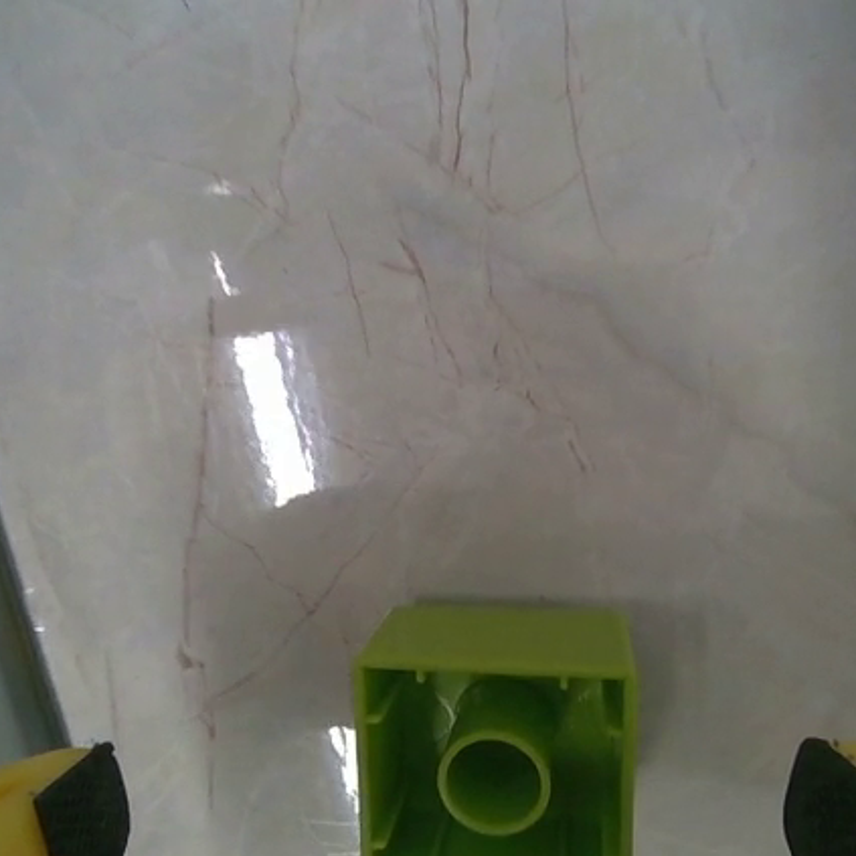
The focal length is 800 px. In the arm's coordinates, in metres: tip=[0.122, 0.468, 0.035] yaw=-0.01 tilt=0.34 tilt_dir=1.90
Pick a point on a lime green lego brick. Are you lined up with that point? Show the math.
Lime green lego brick: pixel (494, 703)
Where the gripper would land: (457, 775)
Gap right in the image: about 0.004 m
Gap up in the image: about 0.008 m
Image right, in the arm's axes = (cos(yaw), sin(yaw)) = (cos(-0.01), sin(-0.01)) = (1.000, -0.010)
Image up, in the arm's axes = (-sin(yaw), cos(yaw)) = (0.010, 1.000)
Move = gap right * image right + gap up * image up = 0.004 * (1.000, -0.010) + 0.008 * (0.010, 1.000) = (0.004, 0.008) m
Goal = tip + move = (0.122, 0.468) + (0.004, 0.008) = (0.126, 0.476) m
Length of the move = sqrt(0.004^2 + 0.008^2) = 0.009 m
Lined up (within 0.02 m)? 0.009 < 0.02, so yes
